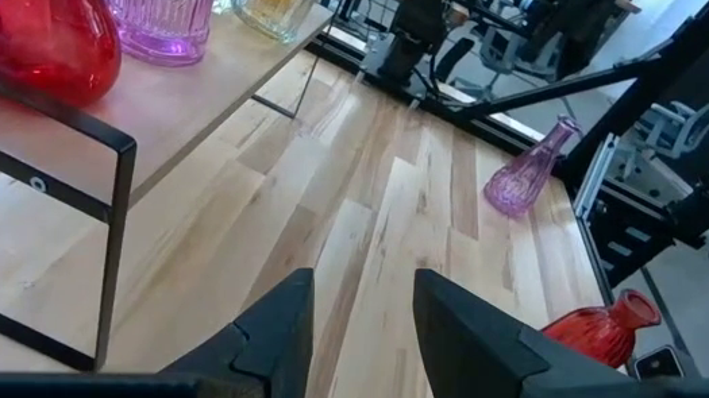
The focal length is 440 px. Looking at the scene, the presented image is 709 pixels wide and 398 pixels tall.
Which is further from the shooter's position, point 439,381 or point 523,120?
point 523,120

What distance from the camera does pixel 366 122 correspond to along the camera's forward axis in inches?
26.19

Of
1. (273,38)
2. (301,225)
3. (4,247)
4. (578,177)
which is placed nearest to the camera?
(4,247)

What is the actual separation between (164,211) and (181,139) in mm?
170

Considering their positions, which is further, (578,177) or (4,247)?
(578,177)

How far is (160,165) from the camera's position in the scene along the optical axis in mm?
211

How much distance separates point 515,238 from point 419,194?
14.5 centimetres

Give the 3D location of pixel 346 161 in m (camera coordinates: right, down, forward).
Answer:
(-0.011, -0.048, 0.562)

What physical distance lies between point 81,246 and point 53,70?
0.166 meters

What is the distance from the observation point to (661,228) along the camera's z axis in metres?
0.825

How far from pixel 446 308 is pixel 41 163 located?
18.7cm

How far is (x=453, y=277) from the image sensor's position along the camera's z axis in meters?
0.481

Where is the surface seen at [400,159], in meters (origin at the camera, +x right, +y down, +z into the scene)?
(0.063, -0.055, 0.622)

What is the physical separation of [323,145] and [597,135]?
495 mm

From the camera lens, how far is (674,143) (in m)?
0.815

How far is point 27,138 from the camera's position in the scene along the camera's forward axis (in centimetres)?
18.8

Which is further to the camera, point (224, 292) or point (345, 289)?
point (345, 289)

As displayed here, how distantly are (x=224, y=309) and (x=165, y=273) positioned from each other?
55 mm

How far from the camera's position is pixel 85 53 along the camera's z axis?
0.671ft

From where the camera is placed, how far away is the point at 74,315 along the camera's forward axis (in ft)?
0.919

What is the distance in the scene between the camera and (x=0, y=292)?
0.270 metres

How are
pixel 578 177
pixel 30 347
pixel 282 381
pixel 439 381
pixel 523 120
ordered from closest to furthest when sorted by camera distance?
pixel 282 381 → pixel 439 381 → pixel 30 347 → pixel 578 177 → pixel 523 120

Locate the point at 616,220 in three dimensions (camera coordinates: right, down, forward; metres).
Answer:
(0.484, 0.041, 0.833)
